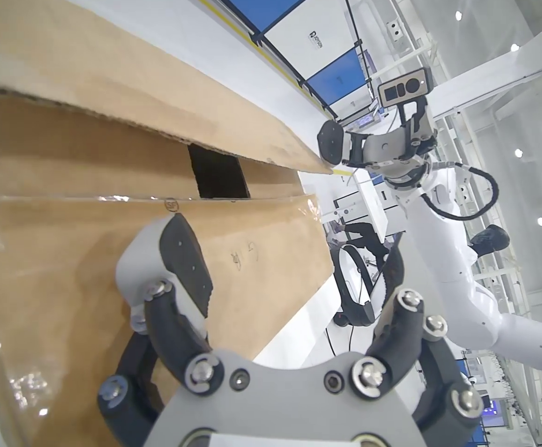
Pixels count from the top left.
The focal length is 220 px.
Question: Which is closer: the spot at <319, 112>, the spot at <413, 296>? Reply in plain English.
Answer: Between the spot at <319, 112> and the spot at <413, 296>, the one that comes first in depth is the spot at <413, 296>.

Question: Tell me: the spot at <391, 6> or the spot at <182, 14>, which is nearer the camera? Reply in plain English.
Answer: Out of the spot at <391, 6> and the spot at <182, 14>, closest to the camera is the spot at <182, 14>.

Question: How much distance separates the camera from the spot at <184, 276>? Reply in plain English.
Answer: The spot at <184, 276> appears at a camera distance of 0.09m.

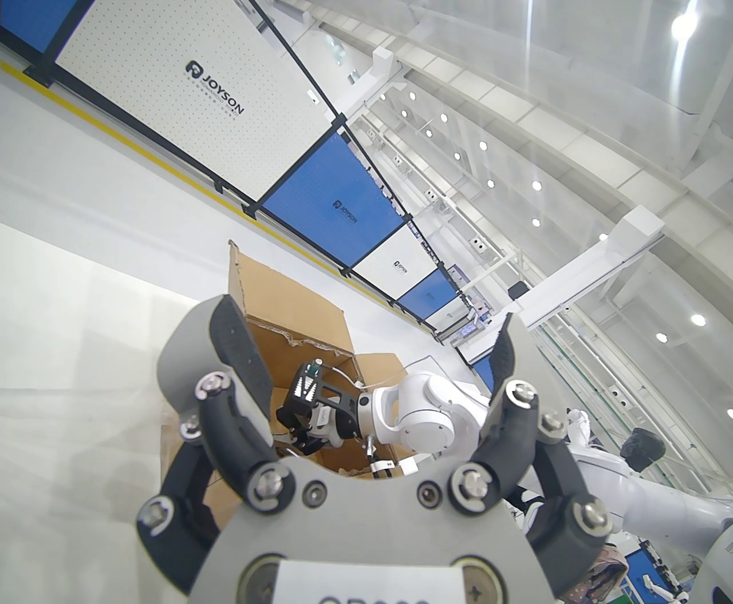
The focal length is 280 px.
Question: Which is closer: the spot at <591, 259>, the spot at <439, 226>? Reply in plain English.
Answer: Between the spot at <591, 259> and the spot at <439, 226>, the one that comes first in depth is the spot at <591, 259>.

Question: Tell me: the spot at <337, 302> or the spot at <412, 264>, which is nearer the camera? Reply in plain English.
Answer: Out of the spot at <337, 302> and the spot at <412, 264>, closest to the camera is the spot at <337, 302>.

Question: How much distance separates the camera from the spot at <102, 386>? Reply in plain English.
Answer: The spot at <102, 386> appears at a camera distance of 0.33m.

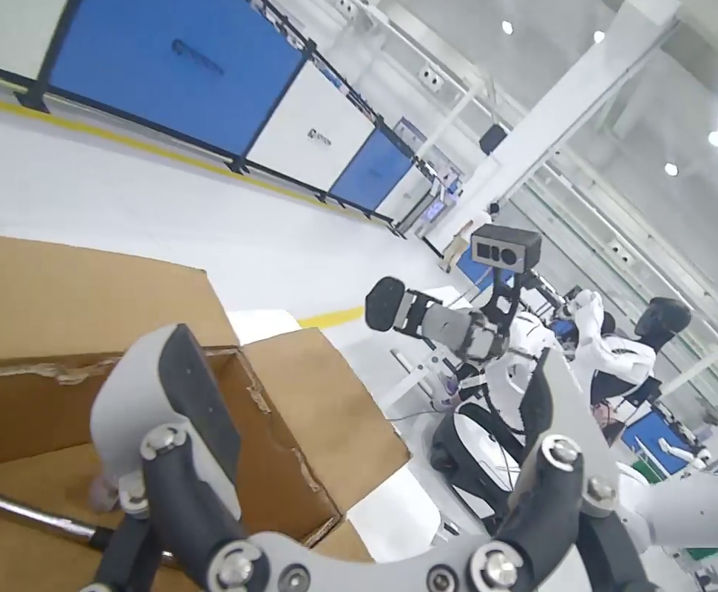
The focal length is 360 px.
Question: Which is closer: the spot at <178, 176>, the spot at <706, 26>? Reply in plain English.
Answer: Between the spot at <178, 176> and the spot at <706, 26>, the one that comes first in depth is the spot at <178, 176>.

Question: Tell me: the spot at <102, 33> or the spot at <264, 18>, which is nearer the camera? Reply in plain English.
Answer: Out of the spot at <102, 33> and the spot at <264, 18>, closest to the camera is the spot at <102, 33>.

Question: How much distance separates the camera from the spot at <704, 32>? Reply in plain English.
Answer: The spot at <704, 32> appears at a camera distance of 4.60m.

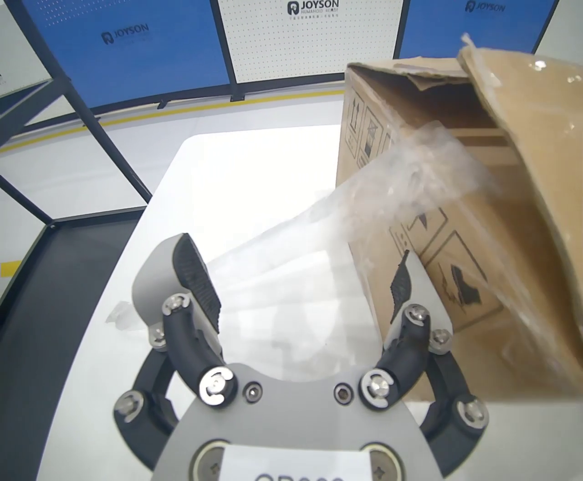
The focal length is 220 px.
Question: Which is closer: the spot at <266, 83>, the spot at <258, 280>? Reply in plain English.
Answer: Between the spot at <266, 83> and the spot at <258, 280>, the one that comes first in depth is the spot at <258, 280>.

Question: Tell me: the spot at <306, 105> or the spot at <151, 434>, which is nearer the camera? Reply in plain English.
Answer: Out of the spot at <306, 105> and the spot at <151, 434>, closest to the camera is the spot at <151, 434>.

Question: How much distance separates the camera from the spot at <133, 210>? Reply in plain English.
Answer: The spot at <133, 210> appears at a camera distance of 0.59m.

